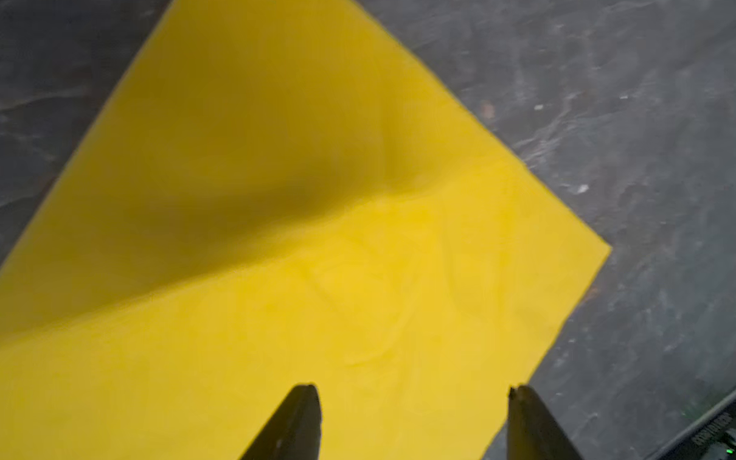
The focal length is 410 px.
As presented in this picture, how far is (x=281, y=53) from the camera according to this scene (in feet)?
0.358

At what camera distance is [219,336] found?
13.5 centimetres

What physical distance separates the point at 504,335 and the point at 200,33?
0.525 feet

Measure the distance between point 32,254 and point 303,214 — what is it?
0.065m

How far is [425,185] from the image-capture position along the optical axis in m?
0.141

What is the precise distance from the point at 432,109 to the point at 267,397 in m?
0.106

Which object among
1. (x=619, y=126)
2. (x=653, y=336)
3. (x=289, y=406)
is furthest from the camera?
(x=653, y=336)

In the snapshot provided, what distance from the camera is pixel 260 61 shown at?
108mm

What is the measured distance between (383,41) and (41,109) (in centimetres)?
8.5

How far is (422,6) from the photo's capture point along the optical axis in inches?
4.65

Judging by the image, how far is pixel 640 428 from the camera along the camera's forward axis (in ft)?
0.885

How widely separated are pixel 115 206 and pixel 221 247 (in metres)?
0.027

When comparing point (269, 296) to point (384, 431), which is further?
point (384, 431)

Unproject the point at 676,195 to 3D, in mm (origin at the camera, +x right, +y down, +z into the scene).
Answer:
(164, -17, 199)

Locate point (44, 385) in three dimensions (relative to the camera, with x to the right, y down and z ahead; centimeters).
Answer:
(-8.3, 3.7, 12.2)

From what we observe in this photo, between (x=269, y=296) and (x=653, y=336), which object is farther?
(x=653, y=336)

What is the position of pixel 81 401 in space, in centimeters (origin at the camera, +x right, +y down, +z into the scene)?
(-7.7, 4.3, 12.7)

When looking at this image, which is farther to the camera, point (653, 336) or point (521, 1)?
point (653, 336)

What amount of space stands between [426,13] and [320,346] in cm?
11.0

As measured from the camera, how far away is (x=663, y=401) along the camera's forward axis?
270mm

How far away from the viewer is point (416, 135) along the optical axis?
133 millimetres

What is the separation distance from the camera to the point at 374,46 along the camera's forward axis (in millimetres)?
117

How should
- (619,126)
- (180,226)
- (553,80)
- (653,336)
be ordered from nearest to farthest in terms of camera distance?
1. (180,226)
2. (553,80)
3. (619,126)
4. (653,336)
